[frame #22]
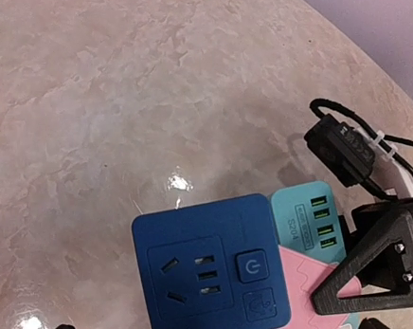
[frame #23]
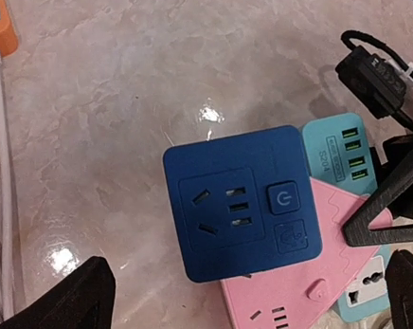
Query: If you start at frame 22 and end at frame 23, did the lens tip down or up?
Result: down
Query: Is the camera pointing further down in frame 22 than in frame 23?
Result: no
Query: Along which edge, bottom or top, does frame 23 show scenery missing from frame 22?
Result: bottom
